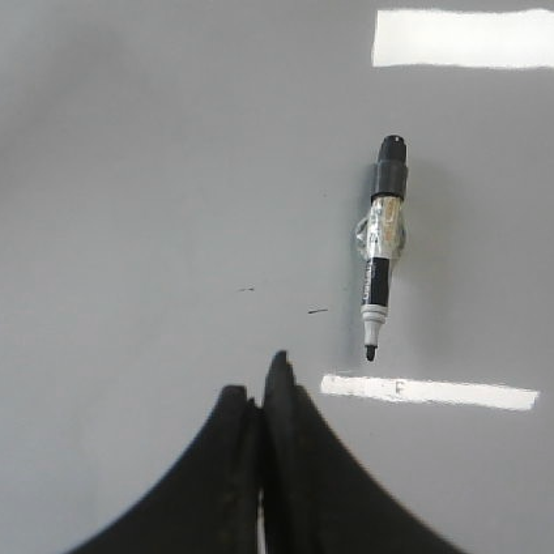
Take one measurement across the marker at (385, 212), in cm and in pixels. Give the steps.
Physical span: about 13.1 cm
Opposite edges: (375, 352), (391, 136)
Span in pixels = sqrt((391 - 375)^2 + (352 - 136)^2) = 217 px
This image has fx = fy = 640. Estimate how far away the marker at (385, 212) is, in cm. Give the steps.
Depth = focal length * physical span / span in pixels = 640 * 13.1 / 217 = 38.6 cm
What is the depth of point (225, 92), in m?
0.419
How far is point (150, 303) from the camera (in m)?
0.383
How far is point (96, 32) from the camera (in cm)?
43.1
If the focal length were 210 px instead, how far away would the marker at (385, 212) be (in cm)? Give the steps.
Depth = focal length * physical span / span in pixels = 210 * 13.1 / 217 = 12.7 cm
